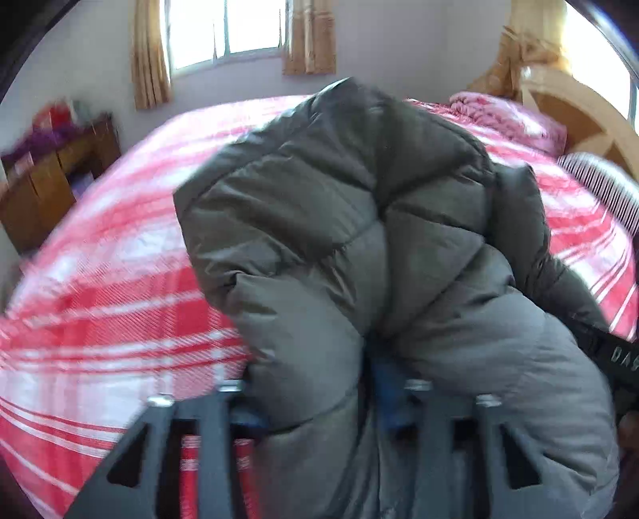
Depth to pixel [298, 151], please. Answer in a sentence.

Pixel [298, 151] is at a depth of 9.7 cm.

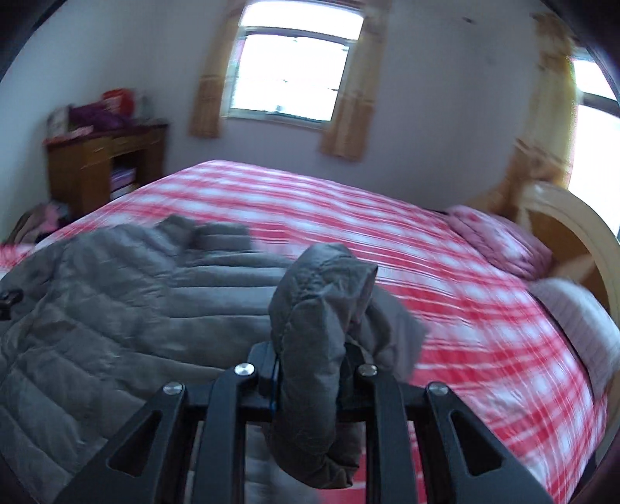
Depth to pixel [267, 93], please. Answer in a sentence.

Pixel [267, 93] is at a depth of 176.2 cm.

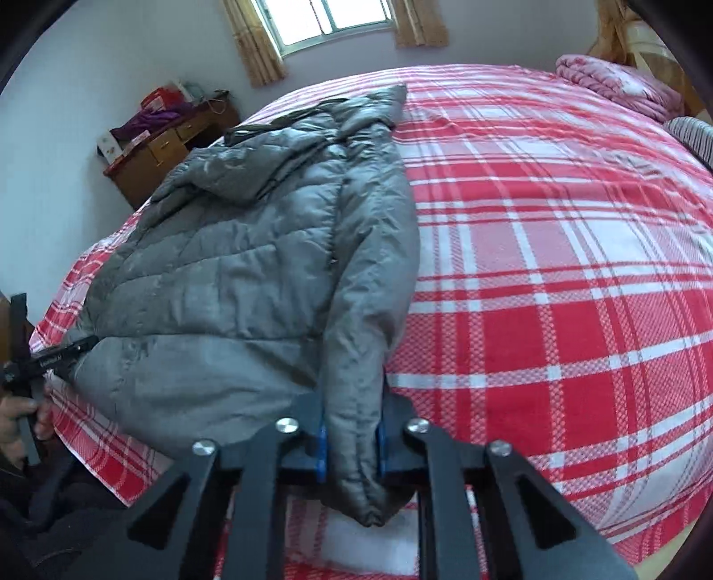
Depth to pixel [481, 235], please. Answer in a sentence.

Pixel [481, 235] is at a depth of 15.7 cm.

